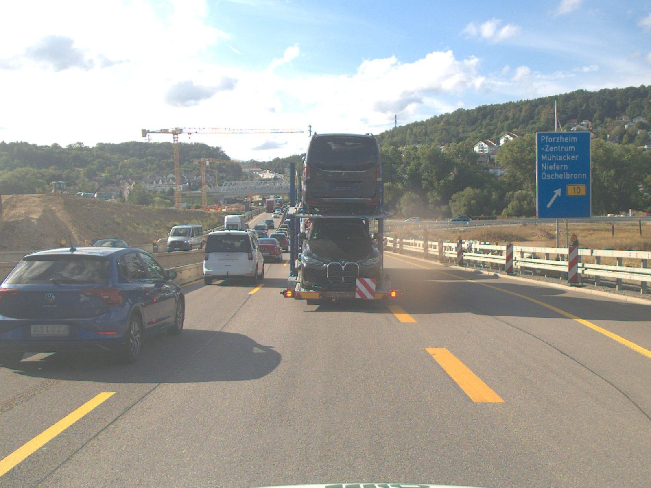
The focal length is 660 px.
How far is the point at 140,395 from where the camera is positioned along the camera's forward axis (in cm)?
662

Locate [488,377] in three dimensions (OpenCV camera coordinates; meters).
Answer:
(1.81, 1.42, 7.28)

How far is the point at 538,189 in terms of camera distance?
23.6m

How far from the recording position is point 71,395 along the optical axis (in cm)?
728

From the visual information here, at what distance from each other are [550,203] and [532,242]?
8.33 feet

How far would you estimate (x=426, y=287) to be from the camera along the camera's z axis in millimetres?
20449

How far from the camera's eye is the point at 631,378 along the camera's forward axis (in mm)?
7241

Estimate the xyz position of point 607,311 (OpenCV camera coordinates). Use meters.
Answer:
(5.97, 1.36, 13.75)

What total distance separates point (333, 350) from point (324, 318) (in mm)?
4037

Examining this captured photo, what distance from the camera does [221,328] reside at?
1175cm

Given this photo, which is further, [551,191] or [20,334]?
[551,191]

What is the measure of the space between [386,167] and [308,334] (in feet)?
25.7

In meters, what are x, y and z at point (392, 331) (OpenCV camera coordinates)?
(1.13, 1.41, 11.10)

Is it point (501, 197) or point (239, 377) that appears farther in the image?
point (501, 197)

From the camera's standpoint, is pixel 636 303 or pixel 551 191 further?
pixel 551 191

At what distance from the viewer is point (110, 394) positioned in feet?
22.1

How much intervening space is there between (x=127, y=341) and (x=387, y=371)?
10.1 ft

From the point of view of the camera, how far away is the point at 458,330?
36.2 feet

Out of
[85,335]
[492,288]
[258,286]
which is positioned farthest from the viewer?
[258,286]

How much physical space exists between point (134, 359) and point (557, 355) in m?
5.49

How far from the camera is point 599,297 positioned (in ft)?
54.7

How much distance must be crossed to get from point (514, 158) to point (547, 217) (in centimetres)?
235

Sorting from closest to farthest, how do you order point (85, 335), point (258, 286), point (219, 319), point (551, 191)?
1. point (85, 335)
2. point (219, 319)
3. point (258, 286)
4. point (551, 191)
